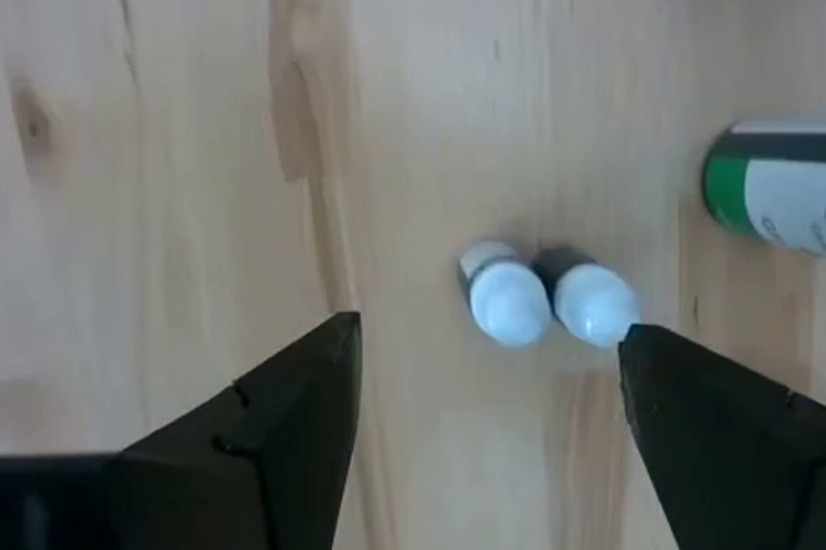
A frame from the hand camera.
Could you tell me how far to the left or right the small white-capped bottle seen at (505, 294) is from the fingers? 4 millimetres right.
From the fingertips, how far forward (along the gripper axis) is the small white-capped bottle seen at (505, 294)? 29 millimetres.
